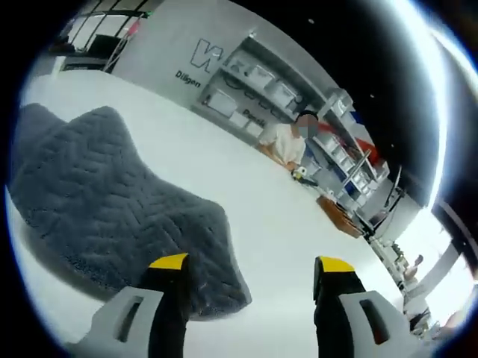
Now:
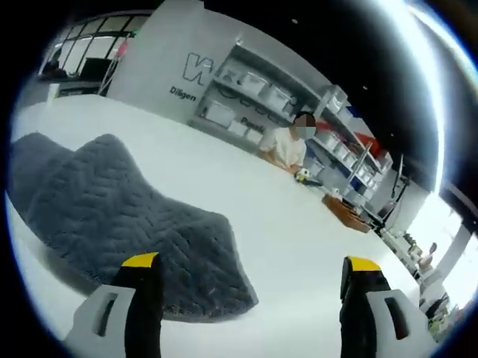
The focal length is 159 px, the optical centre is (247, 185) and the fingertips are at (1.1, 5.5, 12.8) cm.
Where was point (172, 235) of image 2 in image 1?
[163, 221]
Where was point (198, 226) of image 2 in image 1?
[192, 213]
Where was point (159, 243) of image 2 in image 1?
[149, 228]
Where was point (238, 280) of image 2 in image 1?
[231, 276]
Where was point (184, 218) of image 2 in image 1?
[178, 203]
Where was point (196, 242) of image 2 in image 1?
[188, 228]
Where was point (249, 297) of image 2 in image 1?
[242, 295]
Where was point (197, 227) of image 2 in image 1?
[191, 215]
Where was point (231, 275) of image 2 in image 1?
[224, 270]
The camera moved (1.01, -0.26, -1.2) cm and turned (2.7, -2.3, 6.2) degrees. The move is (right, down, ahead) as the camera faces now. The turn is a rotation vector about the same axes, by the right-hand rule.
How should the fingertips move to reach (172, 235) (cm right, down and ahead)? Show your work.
Same point in image 1: (163, 221)
Lens distortion: too large to triangulate
Estimated depth ≈ 15.4 cm
Right of the camera ≈ -8.3 cm
Down from the camera ≈ 5.5 cm
From the fingertips = (right, down, depth) - fingertips = (-8.3, 5.5, 15.4) - (1.1, 5.5, 12.8) = (-9.4, 0.0, 2.6) cm
If I closed now, would that point be between the fingertips? no
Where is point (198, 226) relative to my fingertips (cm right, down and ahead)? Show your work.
Same point in image 1: (192, 213)
Lens distortion: small
Corrected for the turn = (192, 213) rotated by (-2.7, 2.3, -6.2) degrees = (202, 226)
Disparity in x = 202 - 198 = 4 px, too small to triangulate
Estimated depth ≈ 18.2 cm
Right of the camera ≈ -6.0 cm
Down from the camera ≈ 5.0 cm
From the fingertips = (right, down, depth) - fingertips = (-6.0, 5.0, 18.2) - (1.1, 5.5, 12.8) = (-7.1, -0.5, 5.4) cm
If I closed now, would that point be between the fingertips? no
